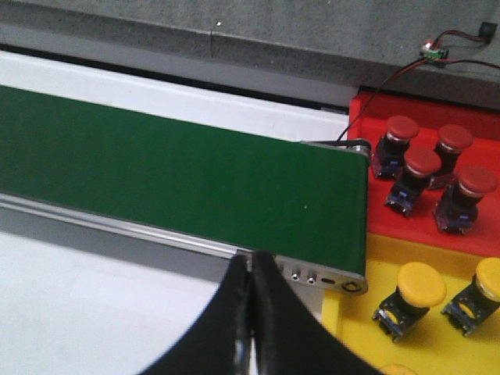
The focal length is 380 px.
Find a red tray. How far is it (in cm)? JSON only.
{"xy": [481, 241], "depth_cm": 43.0}
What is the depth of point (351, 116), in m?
0.534
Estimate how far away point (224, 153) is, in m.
0.413
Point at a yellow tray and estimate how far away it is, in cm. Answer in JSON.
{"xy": [434, 348], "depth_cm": 34.9}
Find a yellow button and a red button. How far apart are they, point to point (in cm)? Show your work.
Yellow button: pixel (420, 284), depth: about 30.6 cm
Red button: pixel (401, 126), depth: about 44.3 cm
Offset in the image plane: about 14.8 cm
Depth offset = 44.3 - 30.6 = 13.7 cm
Total distance = sqrt(offset in the image plane^2 + depth offset^2) = sqrt(14.8^2 + 13.7^2) = 20.2 cm
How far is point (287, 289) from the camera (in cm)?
9.0
